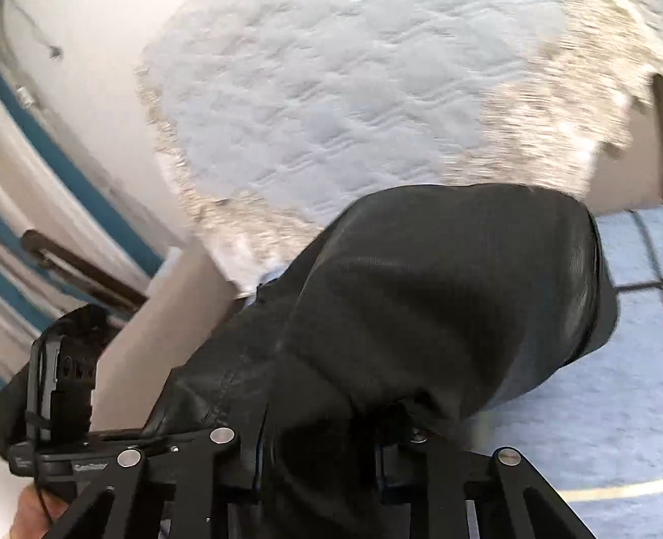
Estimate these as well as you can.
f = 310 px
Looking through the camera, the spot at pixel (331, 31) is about 27 cm away.
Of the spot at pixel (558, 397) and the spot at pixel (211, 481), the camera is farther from the spot at pixel (558, 397).
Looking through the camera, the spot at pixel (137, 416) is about 45 cm away.
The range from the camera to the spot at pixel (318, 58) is 29 cm.
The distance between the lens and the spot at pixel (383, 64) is 26 cm.
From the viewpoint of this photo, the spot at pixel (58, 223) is 82 cm away.
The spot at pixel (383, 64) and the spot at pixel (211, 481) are 34 cm apart.
